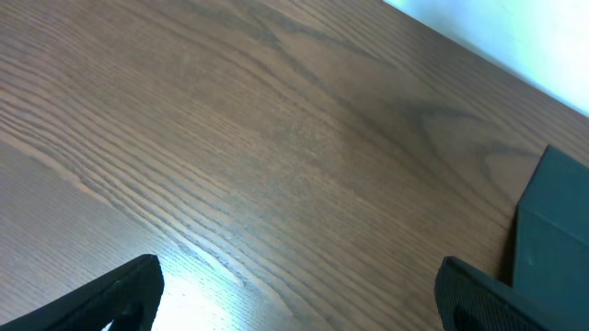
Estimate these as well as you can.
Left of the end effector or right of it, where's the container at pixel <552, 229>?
Right.
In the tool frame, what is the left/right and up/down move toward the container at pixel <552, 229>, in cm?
27.5 centimeters right, 12.9 centimeters down.
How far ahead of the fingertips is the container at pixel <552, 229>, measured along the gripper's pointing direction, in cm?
18.6 centimeters.
